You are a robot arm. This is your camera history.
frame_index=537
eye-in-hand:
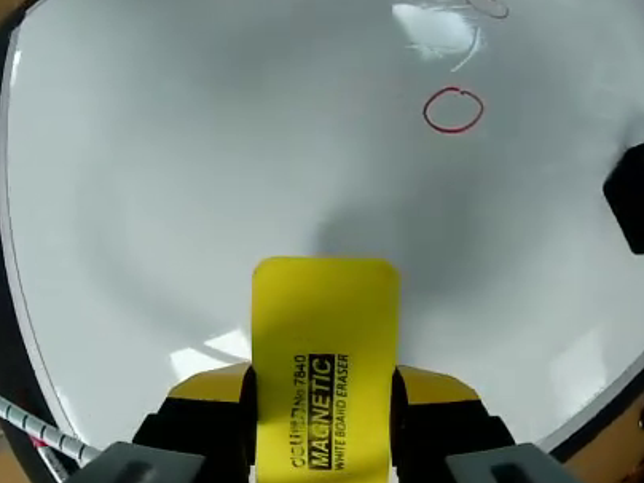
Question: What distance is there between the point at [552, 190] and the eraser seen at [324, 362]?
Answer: 198 millimetres or so.

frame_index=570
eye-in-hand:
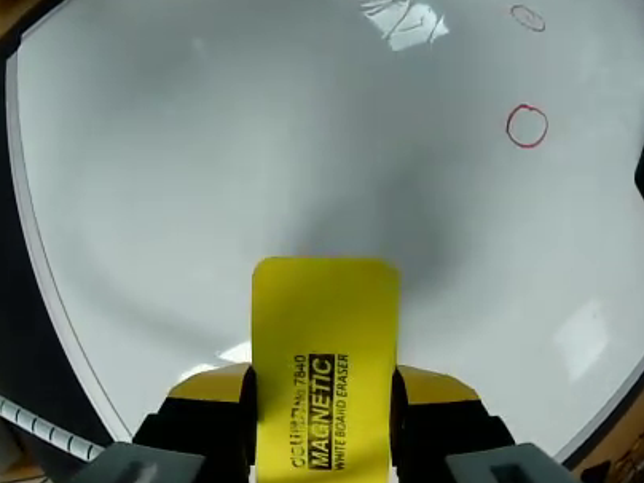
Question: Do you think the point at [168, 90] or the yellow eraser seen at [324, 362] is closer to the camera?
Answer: That would be the yellow eraser seen at [324, 362].

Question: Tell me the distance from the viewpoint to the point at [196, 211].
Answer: Approximately 186 millimetres.

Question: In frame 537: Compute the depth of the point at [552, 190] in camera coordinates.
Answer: It's 192 millimetres away.

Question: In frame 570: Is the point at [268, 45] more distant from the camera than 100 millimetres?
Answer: Yes

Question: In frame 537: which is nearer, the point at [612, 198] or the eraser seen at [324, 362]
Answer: The eraser seen at [324, 362] is the nearer one.

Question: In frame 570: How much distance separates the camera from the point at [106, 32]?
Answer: Its depth is about 192 millimetres.

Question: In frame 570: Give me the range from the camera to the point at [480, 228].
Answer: That's 193 millimetres.

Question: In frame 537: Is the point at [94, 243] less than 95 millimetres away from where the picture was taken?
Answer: No

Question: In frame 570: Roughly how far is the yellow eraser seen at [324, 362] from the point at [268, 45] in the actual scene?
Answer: The distance is about 197 millimetres.

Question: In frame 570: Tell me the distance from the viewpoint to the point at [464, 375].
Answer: That's 186 millimetres.

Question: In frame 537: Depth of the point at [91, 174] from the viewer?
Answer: Its depth is about 192 millimetres.

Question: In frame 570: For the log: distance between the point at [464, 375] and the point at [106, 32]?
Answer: About 366 millimetres, straight-line.

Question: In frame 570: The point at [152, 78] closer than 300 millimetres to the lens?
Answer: Yes

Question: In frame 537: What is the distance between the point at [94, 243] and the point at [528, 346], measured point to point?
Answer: Straight line: 295 millimetres.

